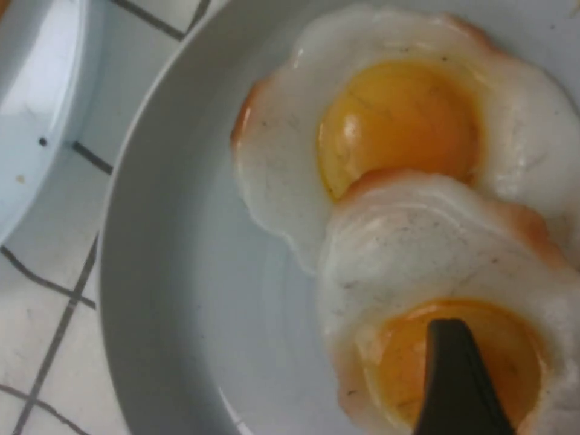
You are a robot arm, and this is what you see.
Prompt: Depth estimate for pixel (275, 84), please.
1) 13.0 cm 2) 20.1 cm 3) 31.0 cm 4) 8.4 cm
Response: 1) 13.0 cm

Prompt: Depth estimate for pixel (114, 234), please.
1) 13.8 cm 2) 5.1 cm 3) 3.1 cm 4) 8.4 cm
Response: 1) 13.8 cm

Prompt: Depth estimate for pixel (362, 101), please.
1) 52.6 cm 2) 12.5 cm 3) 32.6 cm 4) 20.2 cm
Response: 2) 12.5 cm

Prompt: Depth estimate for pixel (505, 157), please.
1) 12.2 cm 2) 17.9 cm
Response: 1) 12.2 cm

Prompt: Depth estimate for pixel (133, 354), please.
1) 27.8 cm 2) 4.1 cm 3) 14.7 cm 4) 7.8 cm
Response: 3) 14.7 cm

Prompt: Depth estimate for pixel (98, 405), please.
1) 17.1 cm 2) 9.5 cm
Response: 1) 17.1 cm

